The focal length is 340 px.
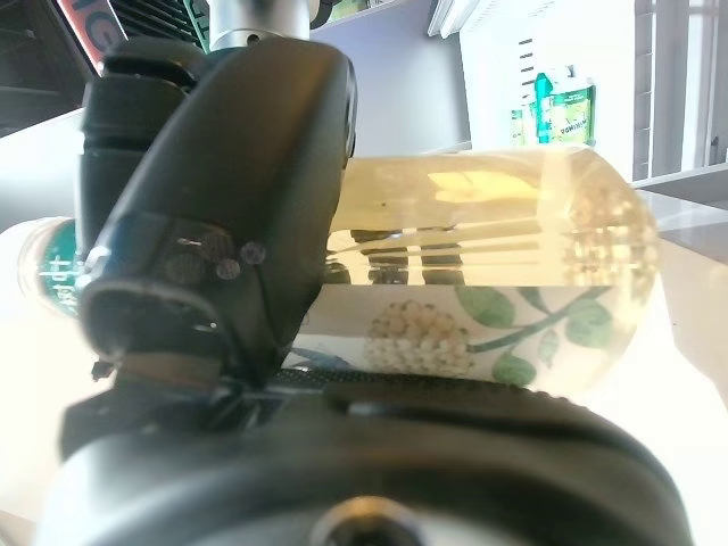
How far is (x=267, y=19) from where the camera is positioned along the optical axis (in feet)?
0.603

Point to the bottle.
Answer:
(513, 216)
